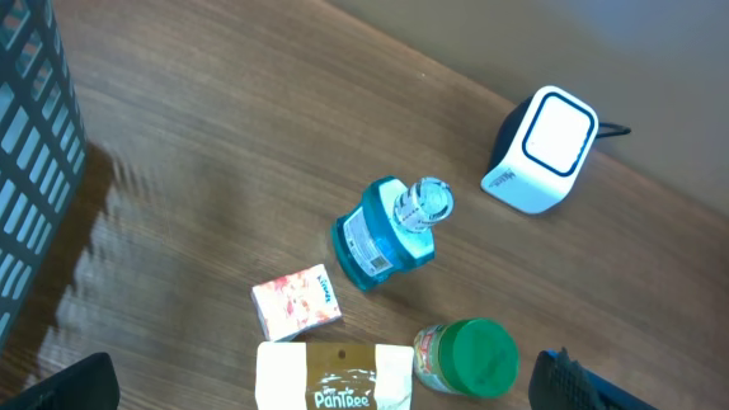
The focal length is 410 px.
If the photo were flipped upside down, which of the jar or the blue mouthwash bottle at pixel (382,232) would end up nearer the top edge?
The jar
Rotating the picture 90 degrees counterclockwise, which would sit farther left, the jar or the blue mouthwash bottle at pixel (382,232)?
The blue mouthwash bottle
